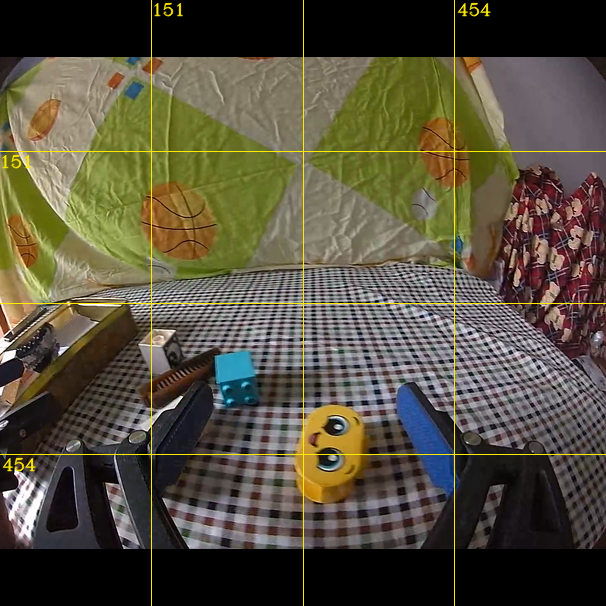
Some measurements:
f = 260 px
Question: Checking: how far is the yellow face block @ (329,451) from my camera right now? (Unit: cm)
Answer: 13.0

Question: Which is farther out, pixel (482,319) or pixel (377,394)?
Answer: pixel (482,319)

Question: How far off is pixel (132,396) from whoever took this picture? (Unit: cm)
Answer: 20.3

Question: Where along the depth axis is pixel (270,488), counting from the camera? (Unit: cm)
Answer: 13.3

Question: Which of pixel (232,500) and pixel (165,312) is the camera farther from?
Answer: pixel (165,312)

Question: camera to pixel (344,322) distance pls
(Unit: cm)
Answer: 32.4

